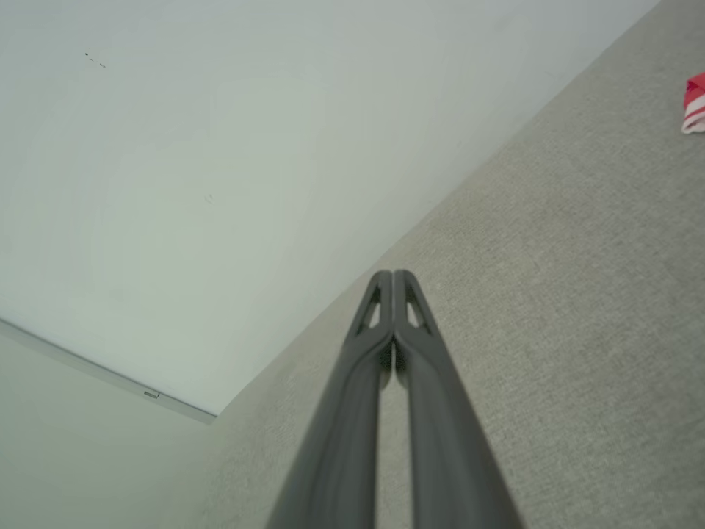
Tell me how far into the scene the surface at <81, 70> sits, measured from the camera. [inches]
The distance from the camera to the surface at <81, 70> is 24.2 in.
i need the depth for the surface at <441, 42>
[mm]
Seen from the camera, the surface at <441, 42> lies at a depth of 525 mm.
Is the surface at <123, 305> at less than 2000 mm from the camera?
yep
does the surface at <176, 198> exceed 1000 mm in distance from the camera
nope
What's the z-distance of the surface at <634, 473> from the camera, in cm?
The surface at <634, 473> is at a depth of 13.3 cm.
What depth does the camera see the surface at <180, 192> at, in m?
The camera sees the surface at <180, 192> at a depth of 0.721 m.
